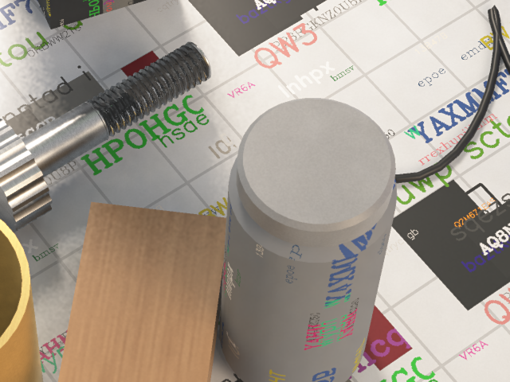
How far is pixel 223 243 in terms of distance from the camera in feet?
2.47

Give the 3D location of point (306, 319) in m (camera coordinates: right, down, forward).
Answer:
(0.020, 0.049, 0.690)

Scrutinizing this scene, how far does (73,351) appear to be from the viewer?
0.72 metres

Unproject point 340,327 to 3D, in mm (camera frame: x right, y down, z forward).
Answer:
(34, 53, 703)

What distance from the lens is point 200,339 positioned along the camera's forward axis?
728 mm

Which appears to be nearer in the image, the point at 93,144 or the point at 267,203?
the point at 267,203

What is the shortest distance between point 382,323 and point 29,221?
15.9 centimetres

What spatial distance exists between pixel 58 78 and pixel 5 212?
0.300 ft

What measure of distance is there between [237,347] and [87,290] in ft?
0.21

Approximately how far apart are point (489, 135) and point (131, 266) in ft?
0.63

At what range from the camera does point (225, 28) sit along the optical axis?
859mm

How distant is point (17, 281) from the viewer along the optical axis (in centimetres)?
69.5

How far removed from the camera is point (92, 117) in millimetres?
789

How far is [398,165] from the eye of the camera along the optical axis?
2.699 ft

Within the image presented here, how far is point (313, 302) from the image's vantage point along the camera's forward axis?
0.68 metres

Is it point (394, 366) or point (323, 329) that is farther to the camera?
point (394, 366)

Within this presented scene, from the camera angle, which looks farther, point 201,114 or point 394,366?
point 201,114
